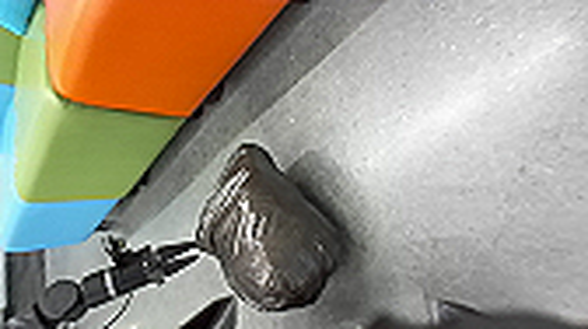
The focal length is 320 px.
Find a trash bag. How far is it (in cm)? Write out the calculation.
Pixel: (271, 239)
Opposite edges: (218, 186), (316, 295)
Apparent size = sqrt((316 - 218)**2 + (295 - 186)**2) = 147 px
Physical size ~ 28.1 cm
Distance from the camera = focal length * physical size / apparent size = 320 * 28.1 / 147 = 61.2 cm
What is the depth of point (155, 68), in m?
0.751
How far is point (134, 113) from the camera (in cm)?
87.0
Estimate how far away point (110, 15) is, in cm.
59.8
